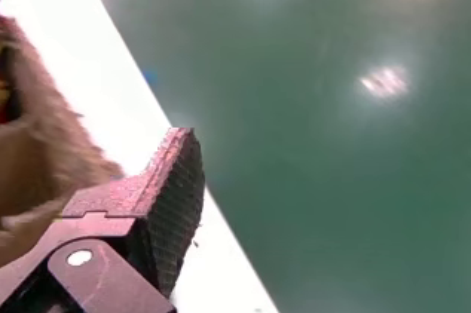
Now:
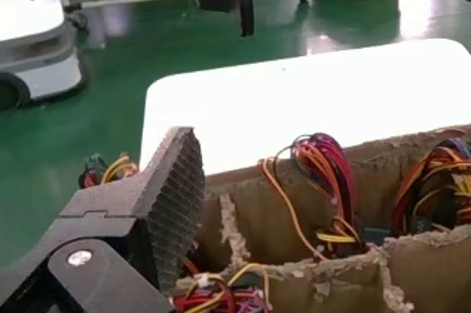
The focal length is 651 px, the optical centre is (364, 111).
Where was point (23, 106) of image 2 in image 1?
out of view
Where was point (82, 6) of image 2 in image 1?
out of view
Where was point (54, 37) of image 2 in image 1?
out of view
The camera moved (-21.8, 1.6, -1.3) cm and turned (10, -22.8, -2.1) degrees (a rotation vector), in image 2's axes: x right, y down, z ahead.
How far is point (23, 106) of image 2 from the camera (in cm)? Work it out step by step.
In image 1: out of view, so can't triangulate
Depth by eye ≈ 238.5 cm
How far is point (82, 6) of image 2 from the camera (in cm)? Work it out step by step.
In image 1: out of view, so can't triangulate
Depth by eye ≈ 291.4 cm
